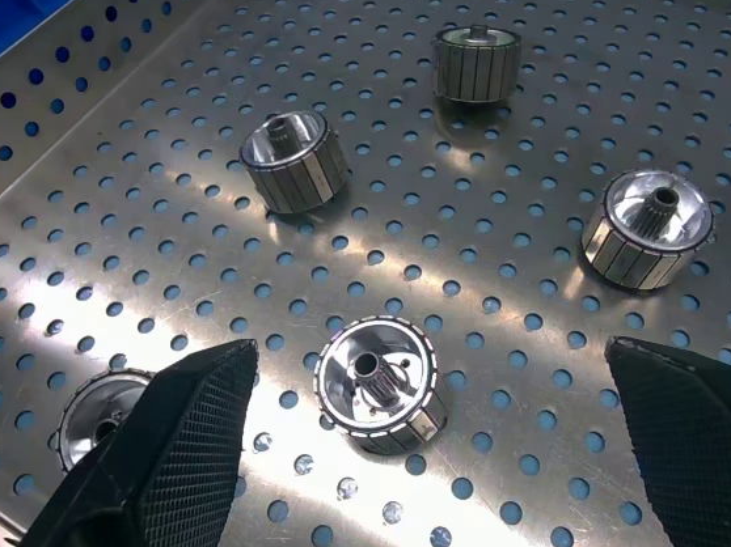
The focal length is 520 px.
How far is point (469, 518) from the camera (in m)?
0.157
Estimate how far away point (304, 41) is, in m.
0.268
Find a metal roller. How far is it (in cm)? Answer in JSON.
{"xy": [649, 225], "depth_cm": 17.2}
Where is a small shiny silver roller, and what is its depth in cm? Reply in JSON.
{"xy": [474, 58], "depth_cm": 21.0}
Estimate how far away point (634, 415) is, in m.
0.093
